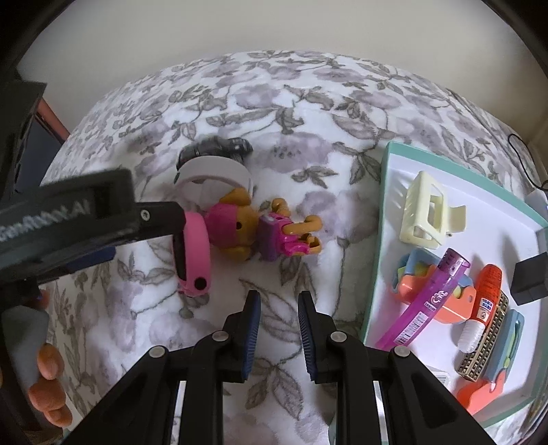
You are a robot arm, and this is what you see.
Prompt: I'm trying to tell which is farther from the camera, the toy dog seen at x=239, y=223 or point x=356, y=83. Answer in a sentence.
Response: Depth comparison of the toy dog seen at x=239, y=223 and point x=356, y=83: the farther is point x=356, y=83.

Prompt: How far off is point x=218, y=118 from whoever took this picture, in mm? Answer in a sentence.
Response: Point x=218, y=118 appears at a camera distance of 220 mm.

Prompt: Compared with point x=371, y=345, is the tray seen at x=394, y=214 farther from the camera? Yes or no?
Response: Yes

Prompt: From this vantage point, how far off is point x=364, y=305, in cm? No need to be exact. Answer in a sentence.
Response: Measured from the camera, point x=364, y=305 is 14 cm away.

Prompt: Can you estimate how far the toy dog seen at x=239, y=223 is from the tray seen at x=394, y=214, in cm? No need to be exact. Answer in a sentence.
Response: The toy dog seen at x=239, y=223 lies at a distance from the tray seen at x=394, y=214 of about 12 cm.

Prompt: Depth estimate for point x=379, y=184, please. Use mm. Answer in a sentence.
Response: Point x=379, y=184 lies at roughly 166 mm from the camera.

